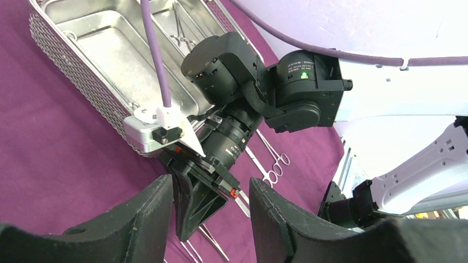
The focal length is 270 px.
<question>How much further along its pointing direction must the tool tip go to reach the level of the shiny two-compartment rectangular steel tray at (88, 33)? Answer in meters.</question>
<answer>0.304 meters or so.</answer>
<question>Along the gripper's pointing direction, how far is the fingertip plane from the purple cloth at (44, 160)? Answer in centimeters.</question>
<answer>10.2 centimeters more.</answer>
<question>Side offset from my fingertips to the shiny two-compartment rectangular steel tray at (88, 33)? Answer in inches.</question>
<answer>It's 7.3 inches to the left.</answer>
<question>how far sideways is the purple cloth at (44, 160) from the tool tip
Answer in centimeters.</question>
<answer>I'd say 19.1 centimeters to the left.</answer>
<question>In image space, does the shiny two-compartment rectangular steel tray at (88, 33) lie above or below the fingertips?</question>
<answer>In the picture, the shiny two-compartment rectangular steel tray at (88, 33) is above the fingertips.</answer>
